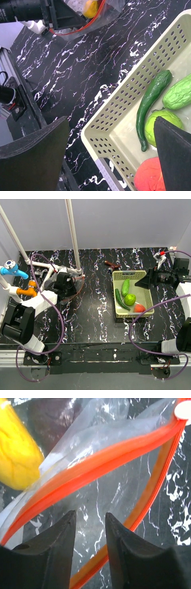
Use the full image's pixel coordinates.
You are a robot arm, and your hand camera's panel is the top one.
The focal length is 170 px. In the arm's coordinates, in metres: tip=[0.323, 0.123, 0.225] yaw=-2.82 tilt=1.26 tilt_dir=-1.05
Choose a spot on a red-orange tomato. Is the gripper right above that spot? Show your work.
Red-orange tomato: at (147, 176)
Where the gripper would land: (169, 138)
Error right in the image: about -0.027 m
Error up in the image: about -0.061 m
Image right, in the arm's axes = (cos(yaw), sin(yaw)) = (cos(-2.82), sin(-2.82)) = (-0.949, -0.316)
Image up, in the arm's axes = (-sin(yaw), cos(yaw)) = (0.316, -0.949)
Move = error right * image right + error up * image up = -0.027 * (-0.949, -0.316) + (-0.061) * (0.316, -0.949) = (0.006, 0.066) m
Goal = tip + move = (0.323, 0.123) + (0.006, 0.066) = (0.329, 0.189) m
Length of the move = sqrt(0.006^2 + 0.066^2) = 0.066 m
Lined up (within 0.02 m)? 0.066 >= 0.02, so no
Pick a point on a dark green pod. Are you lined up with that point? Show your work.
Dark green pod: at (151, 99)
Where the gripper would land: (169, 138)
Error right in the image: about -0.020 m
Error up in the image: about 0.072 m
Image right, in the arm's axes = (cos(yaw), sin(yaw)) = (cos(-2.82), sin(-2.82)) = (-0.949, -0.316)
Image up, in the arm's axes = (-sin(yaw), cos(yaw)) = (0.316, -0.949)
Move = error right * image right + error up * image up = -0.020 * (-0.949, -0.316) + 0.072 * (0.316, -0.949) = (0.042, -0.062) m
Goal = tip + move = (0.323, 0.123) + (0.042, -0.062) = (0.365, 0.061) m
Length of the move = sqrt(0.042^2 + (-0.062)^2) = 0.075 m
Lined up (within 0.02 m)? 0.075 >= 0.02, so no
